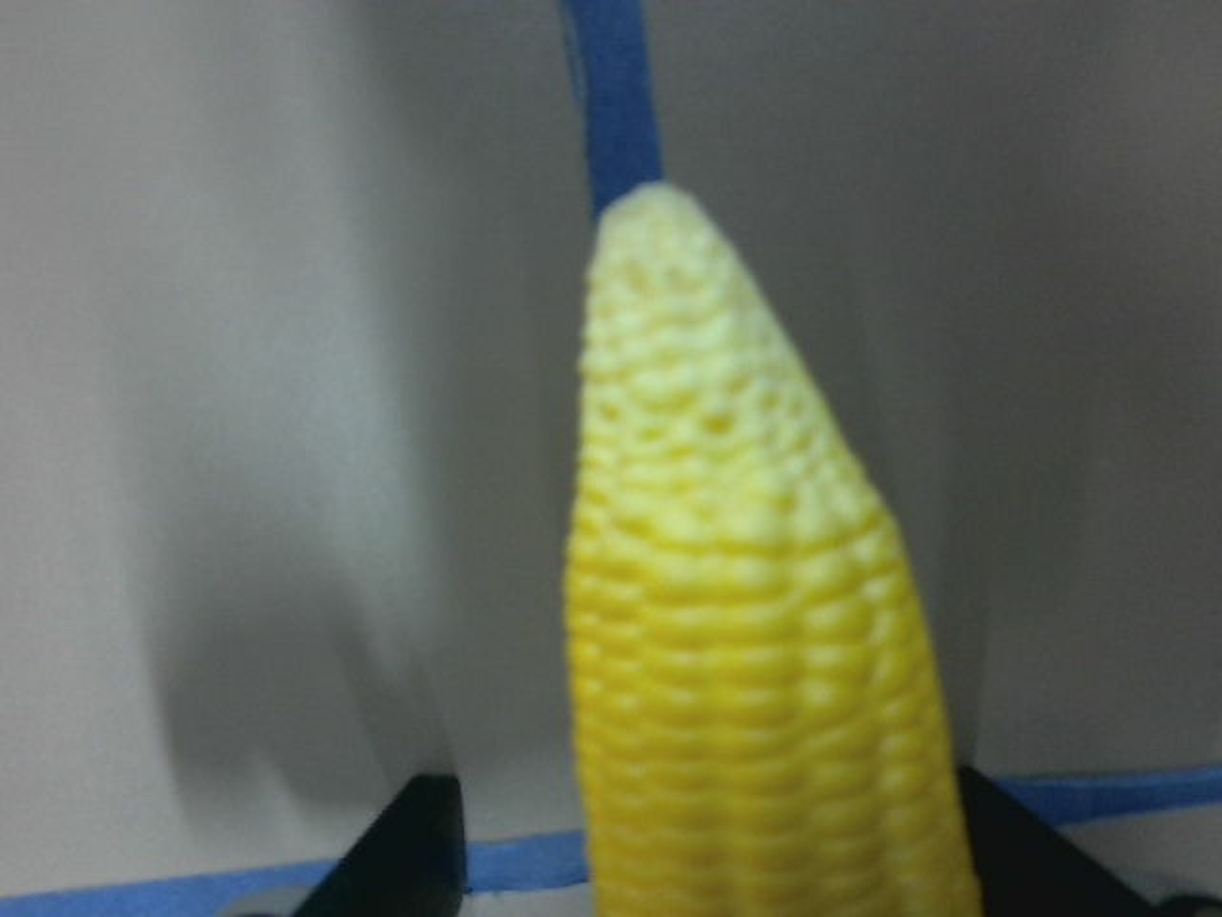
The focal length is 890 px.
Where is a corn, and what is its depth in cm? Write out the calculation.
Pixel: (766, 772)
Endpoints: (565, 582), (901, 539)
Size in the image = sqrt((901 - 565)^2 + (582 - 539)^2) = 339 px
Real size: about 4.5 cm
Depth = focal length * real size / size in the image = 890 * 4.5 / 339 = 11.8 cm
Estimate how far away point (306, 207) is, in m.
0.122
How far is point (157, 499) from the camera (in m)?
0.135
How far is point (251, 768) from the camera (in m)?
0.149
